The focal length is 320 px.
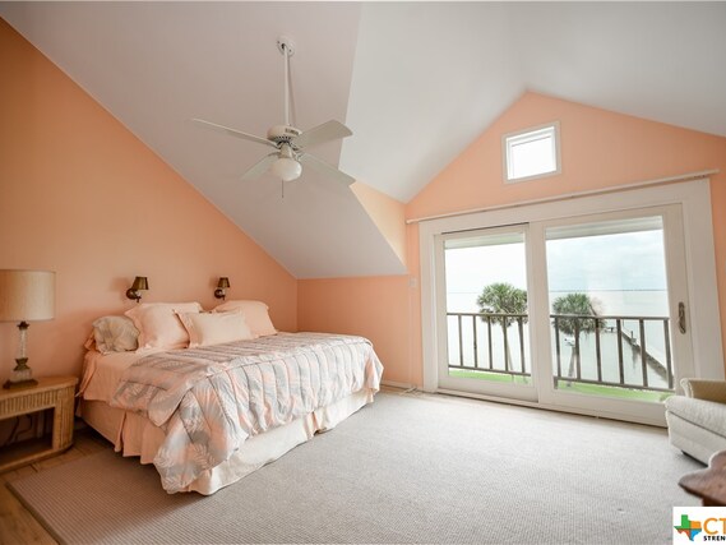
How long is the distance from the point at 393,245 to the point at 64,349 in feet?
10.4

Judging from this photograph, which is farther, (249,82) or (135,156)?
(135,156)

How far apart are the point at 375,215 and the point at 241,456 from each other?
2.46 metres

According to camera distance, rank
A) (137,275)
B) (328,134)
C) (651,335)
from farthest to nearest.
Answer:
(137,275)
(651,335)
(328,134)

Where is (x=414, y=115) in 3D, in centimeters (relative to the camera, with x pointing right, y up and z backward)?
(47, 140, -284)

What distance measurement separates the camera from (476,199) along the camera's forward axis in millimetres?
3498

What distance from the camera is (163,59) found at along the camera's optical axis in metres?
2.60

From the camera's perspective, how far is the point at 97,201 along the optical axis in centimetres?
312

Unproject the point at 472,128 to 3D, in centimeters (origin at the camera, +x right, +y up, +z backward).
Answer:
(118, 153, -335)

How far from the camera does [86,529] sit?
1.66 m

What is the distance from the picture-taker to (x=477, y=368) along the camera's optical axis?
371 centimetres

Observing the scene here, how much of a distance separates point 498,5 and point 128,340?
3934mm

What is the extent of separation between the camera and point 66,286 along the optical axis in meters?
2.90

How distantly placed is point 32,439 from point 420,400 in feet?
11.0

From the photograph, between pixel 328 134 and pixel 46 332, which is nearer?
pixel 328 134

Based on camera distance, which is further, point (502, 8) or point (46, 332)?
point (46, 332)

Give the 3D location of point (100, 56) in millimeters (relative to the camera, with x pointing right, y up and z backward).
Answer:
(-2163, 1784, -2763)

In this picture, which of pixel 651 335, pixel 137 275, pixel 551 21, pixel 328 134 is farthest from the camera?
pixel 137 275

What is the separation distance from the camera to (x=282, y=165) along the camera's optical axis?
1.94 meters

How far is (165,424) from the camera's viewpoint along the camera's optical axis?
74.4 inches

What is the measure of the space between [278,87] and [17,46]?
7.26ft

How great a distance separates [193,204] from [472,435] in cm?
381

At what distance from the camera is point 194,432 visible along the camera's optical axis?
6.13ft
